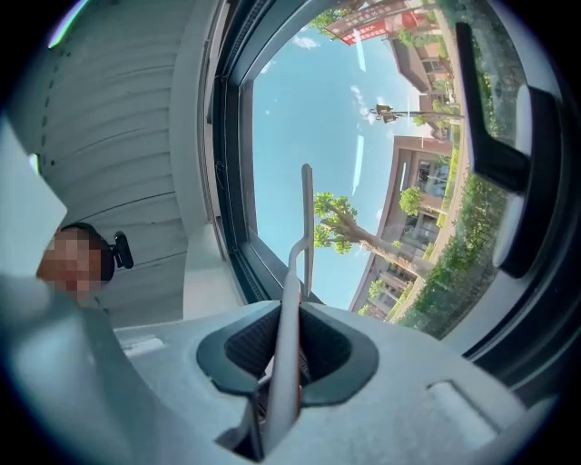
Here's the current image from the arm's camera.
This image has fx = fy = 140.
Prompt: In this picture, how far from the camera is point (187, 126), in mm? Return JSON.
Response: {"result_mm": 803}

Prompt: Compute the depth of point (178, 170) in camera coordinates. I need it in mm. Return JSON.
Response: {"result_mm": 963}

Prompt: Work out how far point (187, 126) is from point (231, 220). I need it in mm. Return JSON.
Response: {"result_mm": 1048}

